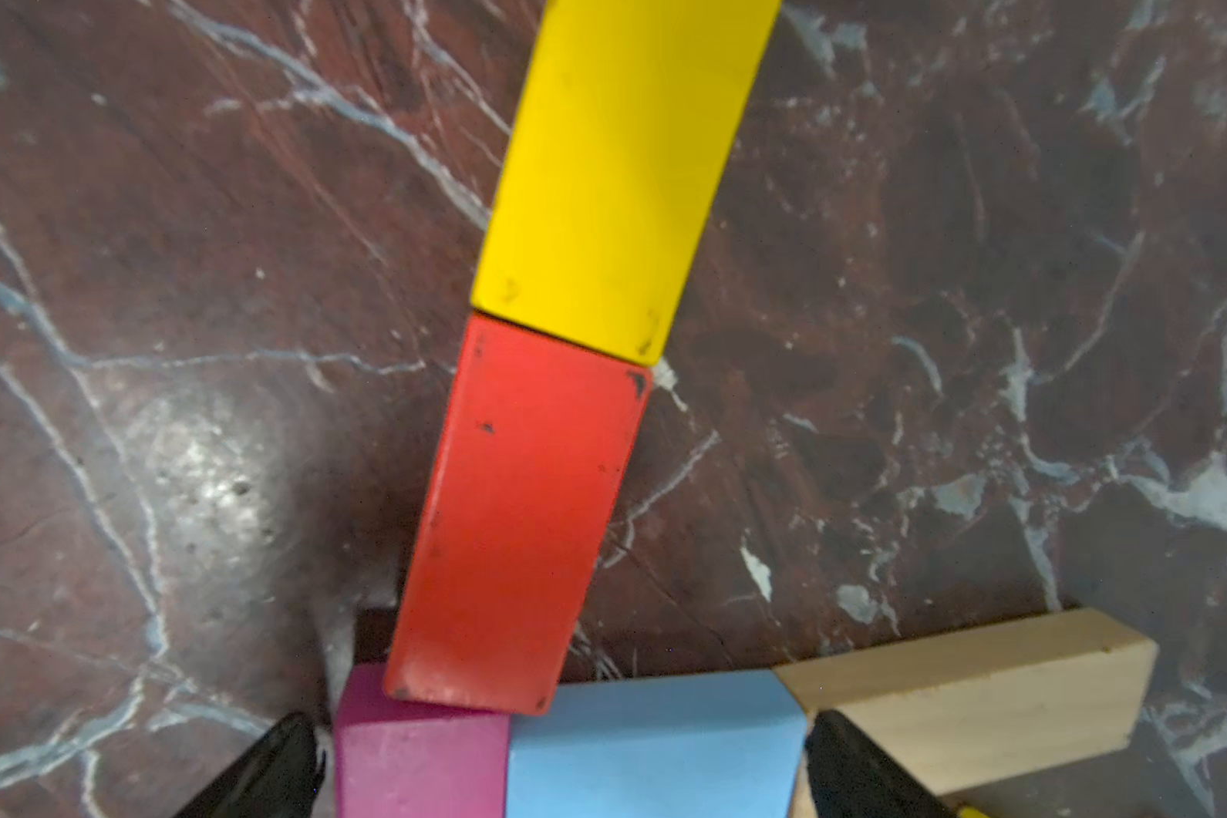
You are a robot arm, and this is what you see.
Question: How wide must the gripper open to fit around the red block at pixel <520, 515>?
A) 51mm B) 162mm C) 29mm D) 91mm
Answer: C)

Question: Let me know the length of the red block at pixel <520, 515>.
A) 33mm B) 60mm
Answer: B)

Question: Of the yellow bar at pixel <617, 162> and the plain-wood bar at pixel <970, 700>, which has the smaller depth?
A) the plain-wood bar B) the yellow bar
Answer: B)

